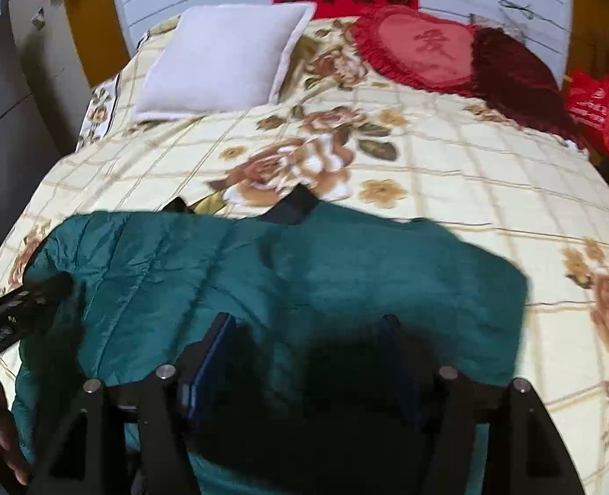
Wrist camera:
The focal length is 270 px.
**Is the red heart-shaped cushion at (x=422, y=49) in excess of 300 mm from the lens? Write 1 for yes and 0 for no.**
1

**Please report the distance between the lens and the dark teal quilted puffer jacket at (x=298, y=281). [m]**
0.155 m

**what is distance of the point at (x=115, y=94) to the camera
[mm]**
616 mm

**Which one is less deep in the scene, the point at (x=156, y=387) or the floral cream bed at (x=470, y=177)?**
the point at (x=156, y=387)

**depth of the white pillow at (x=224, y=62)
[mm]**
492 mm

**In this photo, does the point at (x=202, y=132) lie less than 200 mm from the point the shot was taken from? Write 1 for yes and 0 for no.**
0

